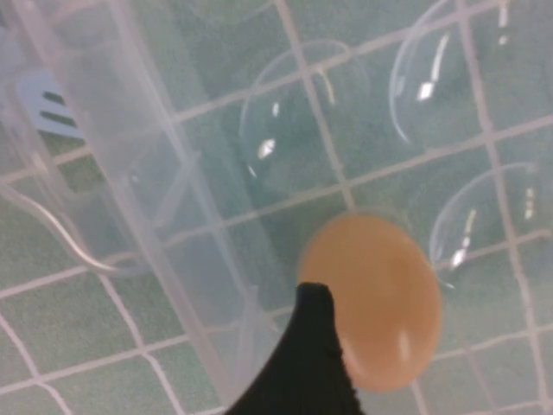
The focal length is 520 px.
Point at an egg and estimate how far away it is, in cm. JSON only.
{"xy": [377, 272], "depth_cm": 14.8}
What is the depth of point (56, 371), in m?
0.212
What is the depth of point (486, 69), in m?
0.154
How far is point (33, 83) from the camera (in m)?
0.159
